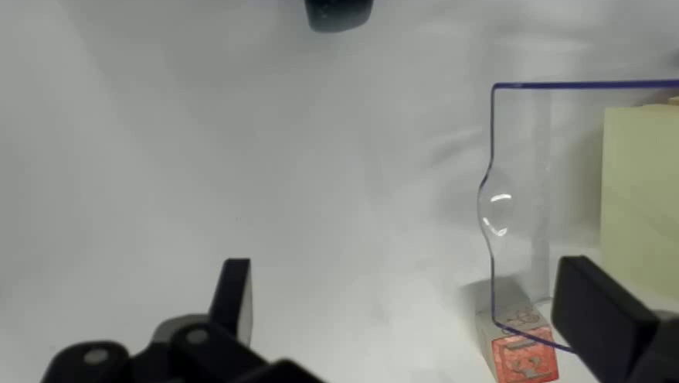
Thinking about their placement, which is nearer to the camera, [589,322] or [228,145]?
[589,322]

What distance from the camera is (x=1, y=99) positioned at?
0.906 feet

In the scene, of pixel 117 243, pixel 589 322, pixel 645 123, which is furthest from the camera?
pixel 117 243

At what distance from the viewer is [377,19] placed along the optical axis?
27.4cm

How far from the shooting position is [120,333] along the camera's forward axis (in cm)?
31.2

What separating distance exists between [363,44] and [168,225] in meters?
0.137

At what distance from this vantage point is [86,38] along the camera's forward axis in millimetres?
271

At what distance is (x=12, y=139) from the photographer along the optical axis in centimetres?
28.2

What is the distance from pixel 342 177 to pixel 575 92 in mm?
121

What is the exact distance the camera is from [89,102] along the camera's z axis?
0.914ft

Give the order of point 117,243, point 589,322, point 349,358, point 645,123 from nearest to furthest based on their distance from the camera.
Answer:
point 589,322 < point 645,123 < point 117,243 < point 349,358

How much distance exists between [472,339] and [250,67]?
0.625 ft

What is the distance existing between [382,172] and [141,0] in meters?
0.145

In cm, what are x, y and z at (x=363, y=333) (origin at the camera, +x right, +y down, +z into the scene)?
(1.3, 7.9, 31.8)

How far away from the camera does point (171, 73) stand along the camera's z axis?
0.907ft

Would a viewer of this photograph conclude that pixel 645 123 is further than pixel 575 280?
Yes

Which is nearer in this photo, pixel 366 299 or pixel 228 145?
pixel 228 145

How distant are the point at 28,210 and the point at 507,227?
0.254m

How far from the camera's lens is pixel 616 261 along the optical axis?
0.240 metres

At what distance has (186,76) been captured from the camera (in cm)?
27.7

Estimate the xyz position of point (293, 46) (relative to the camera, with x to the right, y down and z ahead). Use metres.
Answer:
(-0.023, -0.071, 0.276)

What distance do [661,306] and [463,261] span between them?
0.112 meters

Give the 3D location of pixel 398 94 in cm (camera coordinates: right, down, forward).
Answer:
(2.9, -4.8, 28.4)
